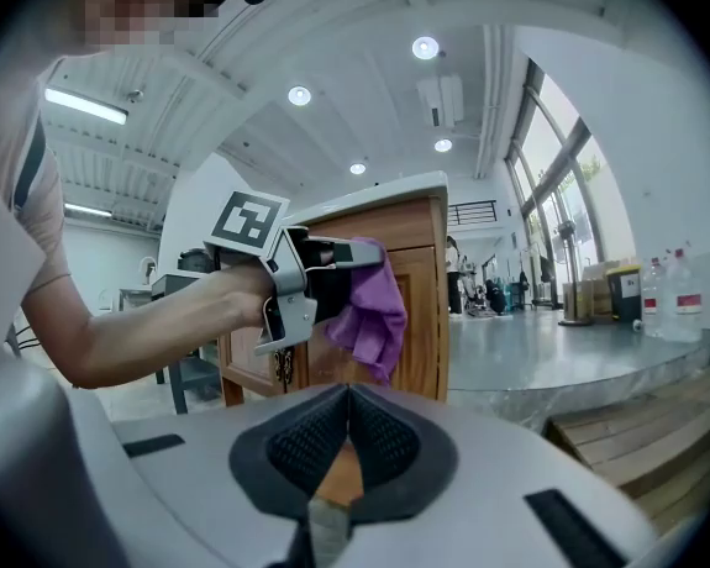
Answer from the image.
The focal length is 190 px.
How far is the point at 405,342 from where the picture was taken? 246 millimeters
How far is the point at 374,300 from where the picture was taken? 225 millimeters
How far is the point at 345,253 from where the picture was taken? 197 millimeters
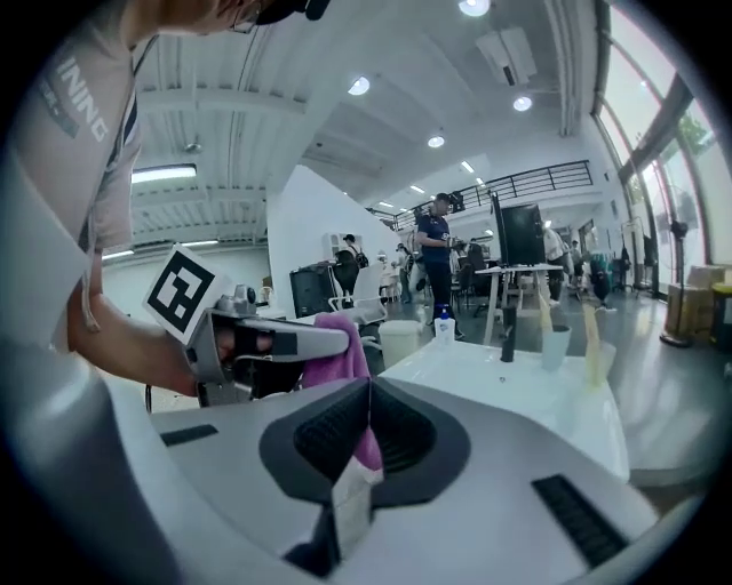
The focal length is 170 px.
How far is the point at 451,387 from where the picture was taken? 397 millimeters
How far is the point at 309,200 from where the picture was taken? 3509 millimeters
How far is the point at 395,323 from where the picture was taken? 1286 millimeters
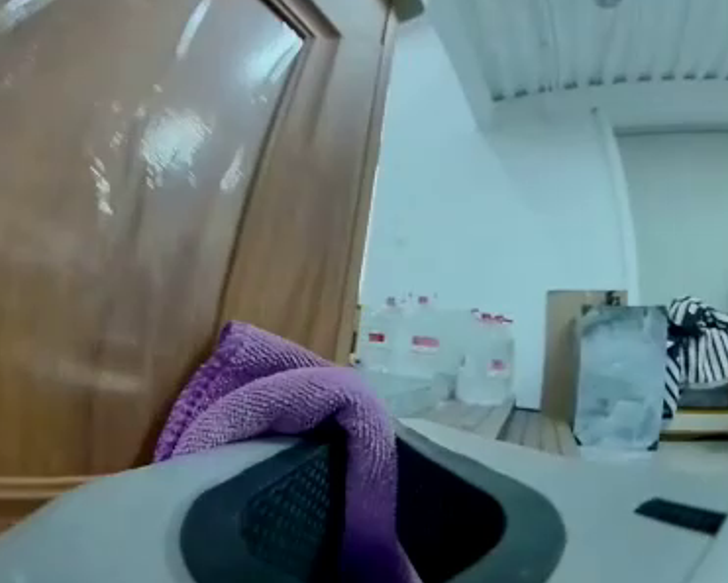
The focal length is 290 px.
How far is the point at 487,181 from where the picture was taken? 2568 millimeters
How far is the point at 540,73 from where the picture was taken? 2086 millimeters
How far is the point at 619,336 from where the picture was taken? 1395 millimeters
